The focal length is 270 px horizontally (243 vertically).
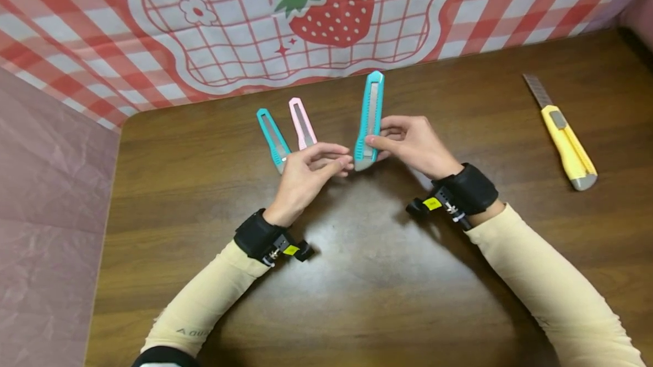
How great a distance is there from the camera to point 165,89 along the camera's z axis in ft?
1.63

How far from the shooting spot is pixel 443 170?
0.33 m

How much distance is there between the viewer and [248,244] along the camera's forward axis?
1.099 feet

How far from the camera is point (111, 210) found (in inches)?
18.45

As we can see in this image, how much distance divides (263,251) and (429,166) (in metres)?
0.25

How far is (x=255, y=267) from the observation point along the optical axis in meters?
0.35

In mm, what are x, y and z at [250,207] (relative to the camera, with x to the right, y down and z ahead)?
(-131, 46, 457)

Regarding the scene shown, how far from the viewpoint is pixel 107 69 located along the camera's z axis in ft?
1.41

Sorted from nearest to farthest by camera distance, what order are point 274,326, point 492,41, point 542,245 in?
point 542,245 → point 274,326 → point 492,41

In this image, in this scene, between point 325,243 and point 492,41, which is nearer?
point 325,243

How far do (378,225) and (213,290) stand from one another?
257 mm

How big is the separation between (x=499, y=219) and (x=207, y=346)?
17.40 inches

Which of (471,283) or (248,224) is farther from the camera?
(471,283)

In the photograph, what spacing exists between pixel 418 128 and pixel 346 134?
0.513 feet

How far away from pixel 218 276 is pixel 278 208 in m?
0.12

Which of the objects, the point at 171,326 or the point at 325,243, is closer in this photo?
the point at 171,326

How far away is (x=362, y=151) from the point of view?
406mm

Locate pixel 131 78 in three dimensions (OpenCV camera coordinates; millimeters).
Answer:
(-345, -207, 451)

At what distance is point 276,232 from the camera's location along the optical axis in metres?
0.34

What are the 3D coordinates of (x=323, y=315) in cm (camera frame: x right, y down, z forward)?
(-0.4, 21.2, 39.2)

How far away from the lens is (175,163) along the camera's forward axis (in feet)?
1.63

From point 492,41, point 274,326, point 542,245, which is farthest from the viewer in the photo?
point 492,41

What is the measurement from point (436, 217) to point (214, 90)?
48.4 centimetres
